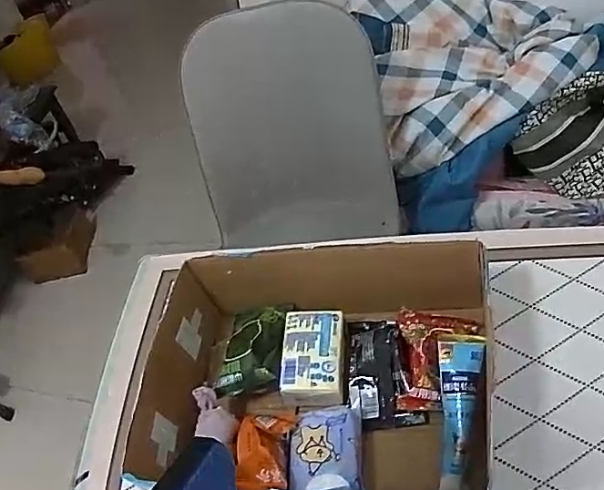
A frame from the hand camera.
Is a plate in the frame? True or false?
false
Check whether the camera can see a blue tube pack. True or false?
true
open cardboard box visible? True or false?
true
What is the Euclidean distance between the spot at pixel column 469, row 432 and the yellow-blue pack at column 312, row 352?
I get 0.181m.
